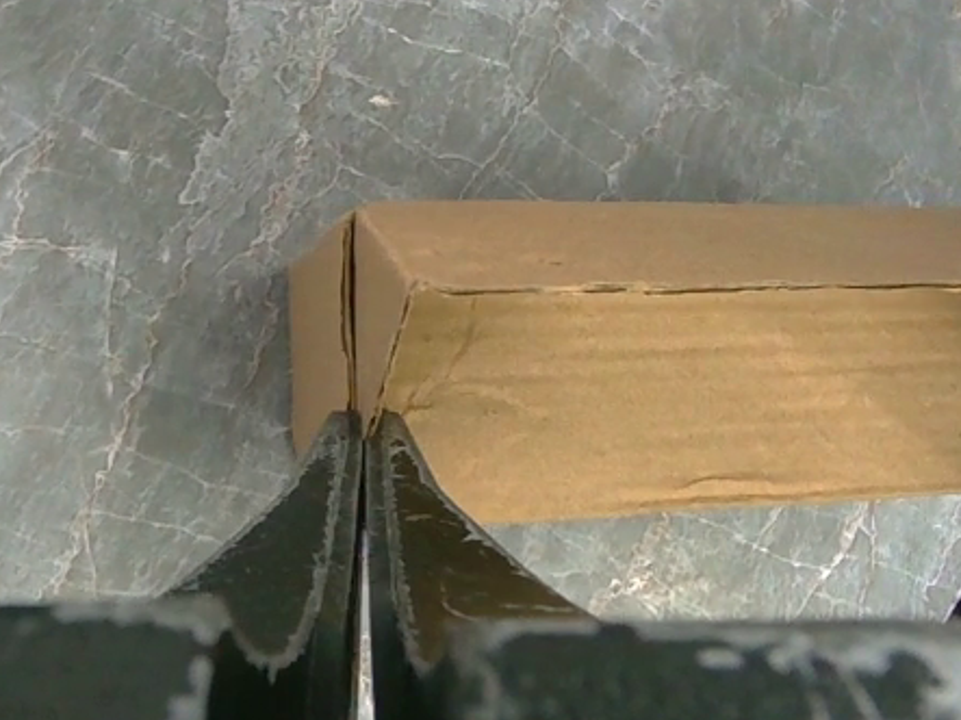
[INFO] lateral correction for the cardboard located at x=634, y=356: right: 5cm
